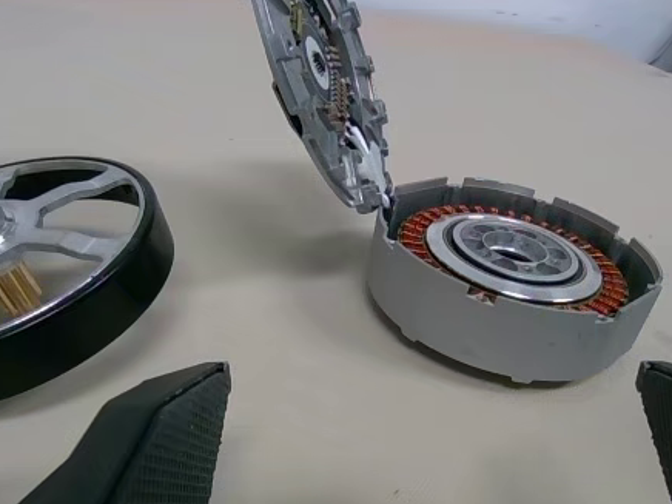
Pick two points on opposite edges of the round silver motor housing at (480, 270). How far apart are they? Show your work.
Real size ≈ 8.7 cm
Edges: (375, 234), (641, 327)
Size in pixels = sqrt((641 - 375)^2 + (327 - 234)^2) = 282 px
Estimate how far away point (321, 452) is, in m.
0.150
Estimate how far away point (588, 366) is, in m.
0.180
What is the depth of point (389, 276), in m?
0.186
